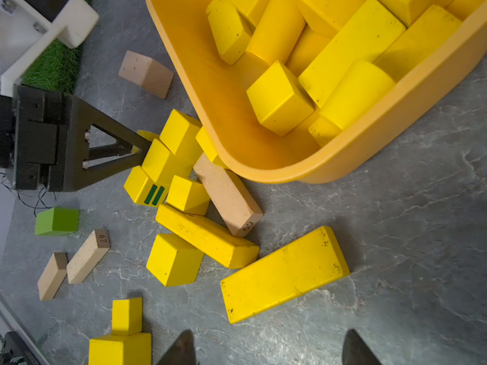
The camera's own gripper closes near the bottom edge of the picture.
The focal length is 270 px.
Question: how far forward must the claw go to be level with the long yellow bar @ [285, 272]
In millimeters, please. A rough figure will do. Digits only.
Answer: 70

Question: Estimate the left/right move needed to align the gripper with the long yellow bar @ [285, 272]. In millimeters, please. A rough figure will do.
Answer: right 11

